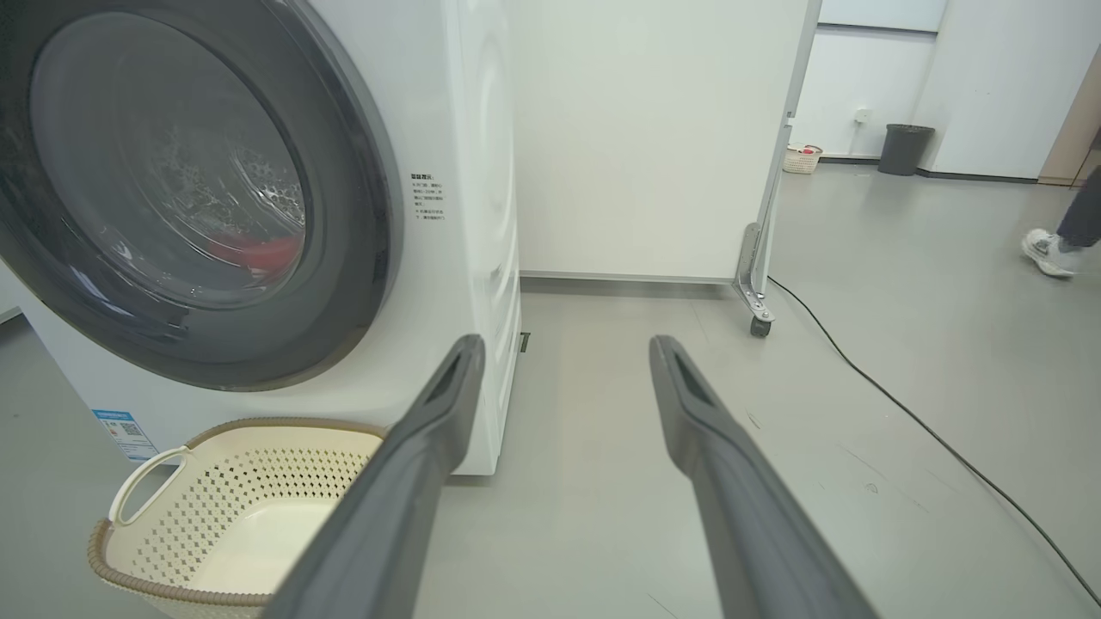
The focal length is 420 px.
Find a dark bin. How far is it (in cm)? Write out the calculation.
Location: (909, 149)
Edge pixels: (900, 174), (911, 125)
Size in pixels = sqrt((911 - 900)^2 + (174 - 125)^2) = 50 px
Physical size: about 26.5 cm
Depth = focal length * physical size / size in pixels = 420 * 26.5 / 50 = 222.6 cm
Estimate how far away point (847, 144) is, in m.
2.59
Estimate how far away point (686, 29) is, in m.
0.78
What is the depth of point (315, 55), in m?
0.31
